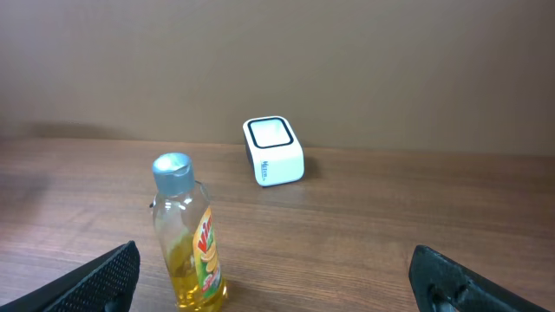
(1) Distance the end effector must still advance to come level with the white barcode scanner? A rough figure will do.
Solution: 371 millimetres.
(2) Which way is the bottle from the fingertips, left or right, and how far? A rough figure will do.
Solution: Left by 75 millimetres.
(3) How far ahead of the fingertips is the bottle, measured along the gripper's pointing direction? A rough figure will do.
Solution: 114 millimetres.
